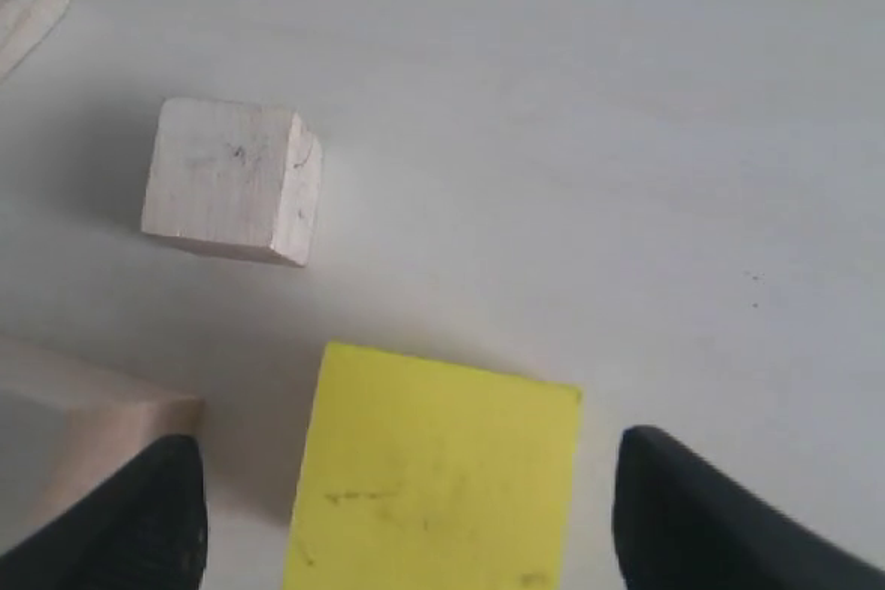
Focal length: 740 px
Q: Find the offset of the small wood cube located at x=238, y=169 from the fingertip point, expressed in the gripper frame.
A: The small wood cube located at x=238, y=169 is 4.5 cm left, 3.0 cm up and 10.4 cm forward.
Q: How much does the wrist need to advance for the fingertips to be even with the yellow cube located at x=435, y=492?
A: 3.9 cm or so.
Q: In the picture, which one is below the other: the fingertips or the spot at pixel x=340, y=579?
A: In the picture, the spot at pixel x=340, y=579 is below the fingertips.
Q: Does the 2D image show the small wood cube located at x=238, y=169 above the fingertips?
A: Yes.
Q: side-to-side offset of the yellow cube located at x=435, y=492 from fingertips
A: Roughly 0.7 cm right.
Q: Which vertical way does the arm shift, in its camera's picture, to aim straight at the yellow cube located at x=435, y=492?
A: Direction: down.
